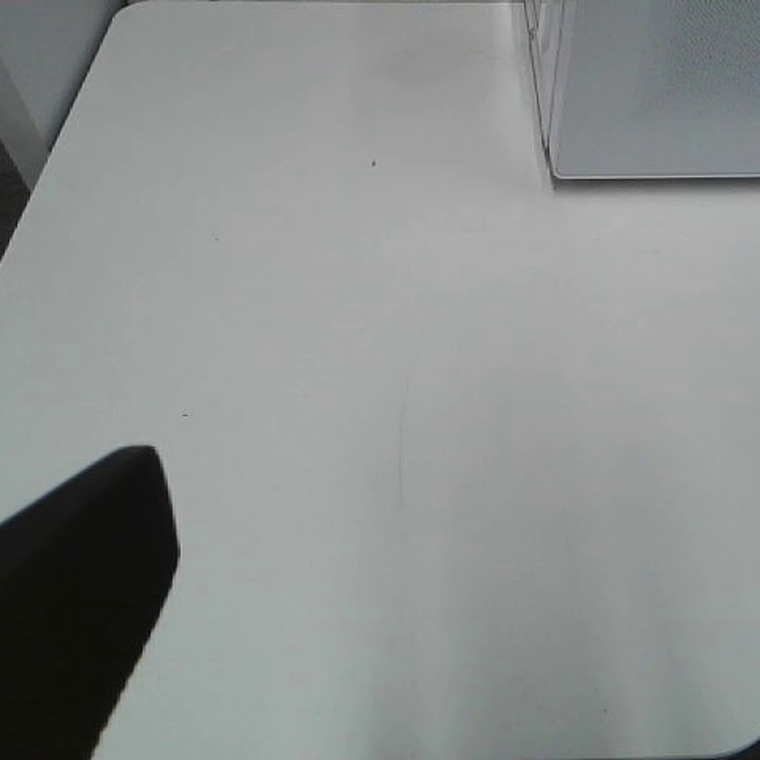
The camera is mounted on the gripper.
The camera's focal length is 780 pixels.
With respect to the fingers, the microwave located at <738, 79> is located on the right.
For the fingertips to be even with the microwave located at <738, 79>, the arm must advance 404 mm.
Aiming the end effector at the microwave located at <738, 79> requires, in the camera image, a move up.
